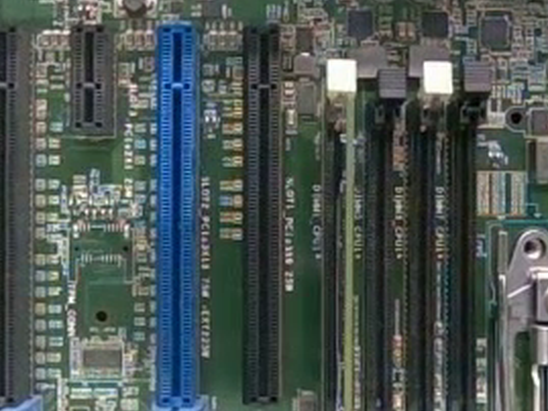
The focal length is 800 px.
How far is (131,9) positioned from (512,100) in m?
0.099

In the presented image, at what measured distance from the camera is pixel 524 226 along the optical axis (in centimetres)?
20.1

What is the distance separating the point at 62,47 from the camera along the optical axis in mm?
204

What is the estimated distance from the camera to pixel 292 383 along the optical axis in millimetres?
202

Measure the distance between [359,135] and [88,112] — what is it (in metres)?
0.067

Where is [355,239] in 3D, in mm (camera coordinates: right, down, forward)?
(21, 9, 202)

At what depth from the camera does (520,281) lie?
0.199 metres

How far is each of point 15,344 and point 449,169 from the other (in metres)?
0.117

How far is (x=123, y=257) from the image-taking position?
20.3cm

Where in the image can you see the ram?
(347,322)

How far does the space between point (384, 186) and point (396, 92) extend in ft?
0.091

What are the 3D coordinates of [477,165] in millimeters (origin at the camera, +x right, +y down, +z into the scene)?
(52, -10, 202)

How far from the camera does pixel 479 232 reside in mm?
201

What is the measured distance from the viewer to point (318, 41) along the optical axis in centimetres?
20.3

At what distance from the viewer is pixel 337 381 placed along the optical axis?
0.201 metres
